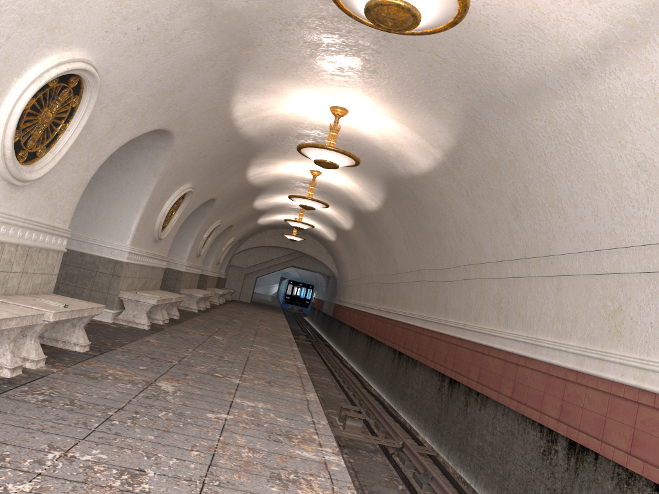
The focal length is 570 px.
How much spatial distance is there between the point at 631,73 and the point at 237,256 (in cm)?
2512

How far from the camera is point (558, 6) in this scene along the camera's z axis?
4.45 m

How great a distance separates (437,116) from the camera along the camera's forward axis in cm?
749

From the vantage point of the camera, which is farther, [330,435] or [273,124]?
[273,124]

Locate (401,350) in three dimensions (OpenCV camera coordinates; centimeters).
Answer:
(168, 239, 1322)

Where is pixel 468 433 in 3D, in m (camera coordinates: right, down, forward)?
(2.07, 2.80, 8.54)

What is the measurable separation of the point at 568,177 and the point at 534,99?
88 centimetres

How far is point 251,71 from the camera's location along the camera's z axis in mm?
7164

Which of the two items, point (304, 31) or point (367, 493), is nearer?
point (304, 31)

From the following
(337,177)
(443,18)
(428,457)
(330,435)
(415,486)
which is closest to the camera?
(443,18)

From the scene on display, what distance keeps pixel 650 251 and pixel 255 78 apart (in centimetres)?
503

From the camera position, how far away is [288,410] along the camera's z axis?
5467 millimetres

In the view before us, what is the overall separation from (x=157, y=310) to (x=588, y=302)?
24.0 ft

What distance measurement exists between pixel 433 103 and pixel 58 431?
223 inches

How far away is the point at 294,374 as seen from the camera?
7924 millimetres

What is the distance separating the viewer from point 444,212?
9.85 meters

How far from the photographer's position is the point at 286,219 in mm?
18070

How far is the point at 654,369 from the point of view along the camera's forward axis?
4.70 m

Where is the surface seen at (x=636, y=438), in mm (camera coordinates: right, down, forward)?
(2569, 1604, 4781)

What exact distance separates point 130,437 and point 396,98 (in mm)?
5646

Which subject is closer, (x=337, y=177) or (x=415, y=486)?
(x=415, y=486)

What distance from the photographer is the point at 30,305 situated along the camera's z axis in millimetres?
4803

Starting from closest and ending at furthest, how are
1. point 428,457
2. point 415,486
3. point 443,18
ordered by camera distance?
point 443,18 < point 415,486 < point 428,457
